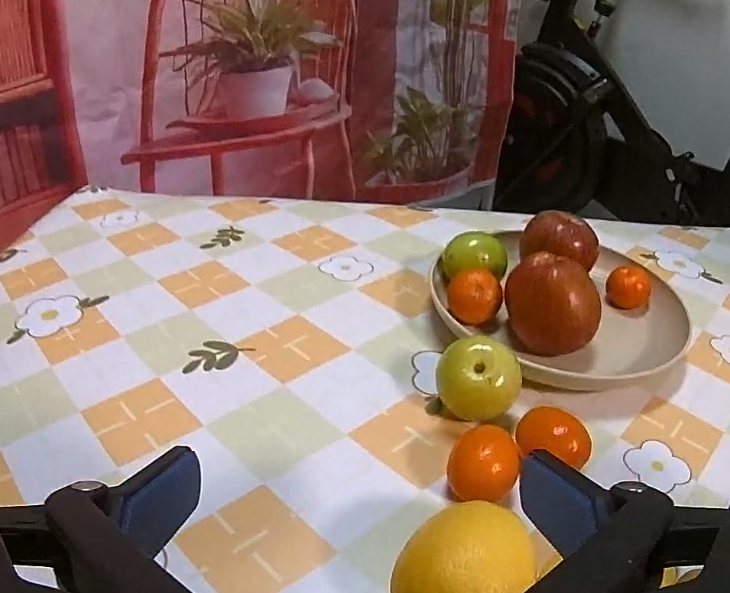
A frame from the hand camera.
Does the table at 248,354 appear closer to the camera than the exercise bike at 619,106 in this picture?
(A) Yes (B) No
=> (A)
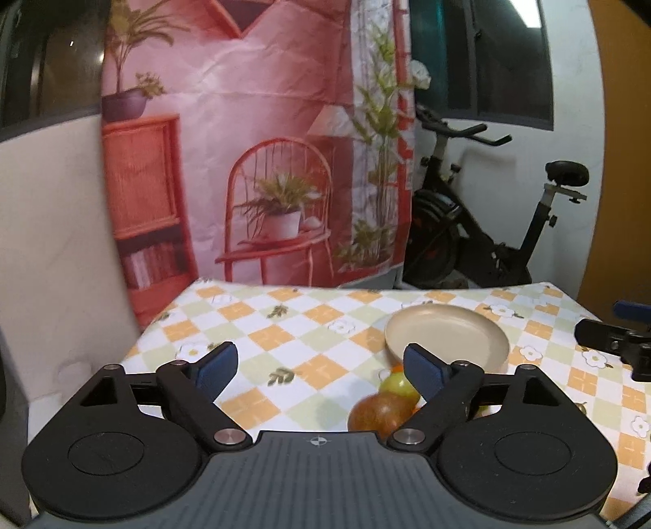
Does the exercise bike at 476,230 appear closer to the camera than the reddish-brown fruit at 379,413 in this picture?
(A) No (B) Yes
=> (A)
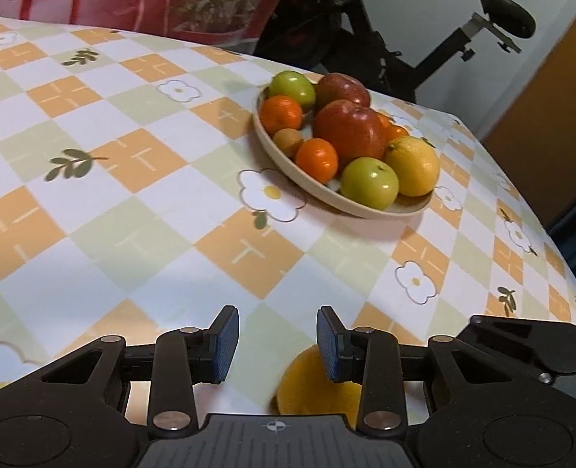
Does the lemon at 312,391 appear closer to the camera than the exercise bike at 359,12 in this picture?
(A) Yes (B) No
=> (A)
